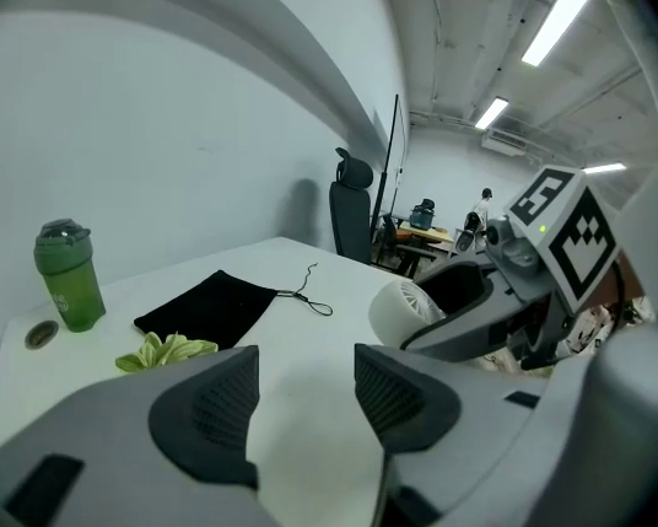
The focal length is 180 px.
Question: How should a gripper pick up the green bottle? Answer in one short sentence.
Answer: Grip it around the body with light pressure and keep it upright in case there is liquid inside.

Question: Camera-to-spot at column 399, row 311 range?
Answer: 143 millimeters

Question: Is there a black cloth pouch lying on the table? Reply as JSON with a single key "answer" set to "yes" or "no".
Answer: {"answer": "yes"}

Question: depth check: the surface at column 314, row 307 vs the surface at column 354, row 117, which is farther
Answer: The surface at column 354, row 117

Question: Camera-to-surface at column 253, row 220 range?
Answer: 643 millimeters

Question: Determine the distance from the spot at column 399, row 311 to the surface at column 421, row 192.
Answer: 4724 millimeters

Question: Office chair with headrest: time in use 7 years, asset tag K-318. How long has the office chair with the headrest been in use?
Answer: 7 years

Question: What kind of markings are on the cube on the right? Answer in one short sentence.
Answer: It has black and white square marker patterns on its faces.

